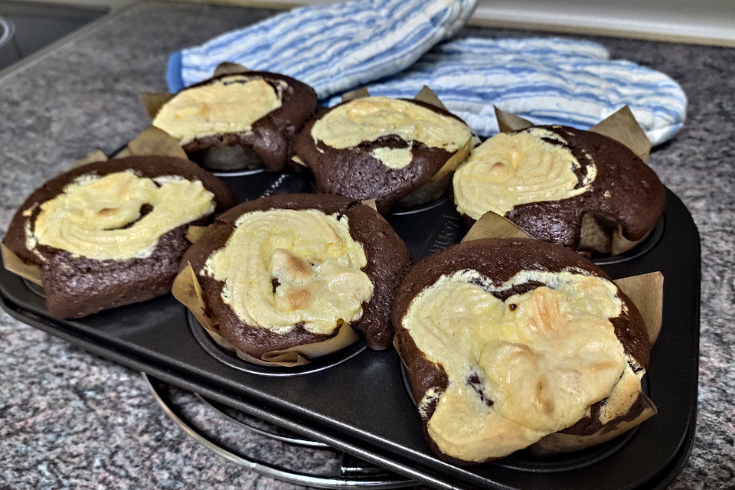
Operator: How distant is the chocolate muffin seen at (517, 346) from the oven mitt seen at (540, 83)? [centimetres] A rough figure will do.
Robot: 23 centimetres
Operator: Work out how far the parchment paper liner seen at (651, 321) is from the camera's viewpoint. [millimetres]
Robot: 321 millimetres
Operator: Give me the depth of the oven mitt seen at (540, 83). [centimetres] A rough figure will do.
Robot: 48 centimetres
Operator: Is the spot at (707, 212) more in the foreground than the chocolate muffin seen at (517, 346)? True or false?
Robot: False
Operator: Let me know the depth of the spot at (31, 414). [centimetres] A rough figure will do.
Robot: 36 centimetres
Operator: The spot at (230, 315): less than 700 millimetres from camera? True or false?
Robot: True
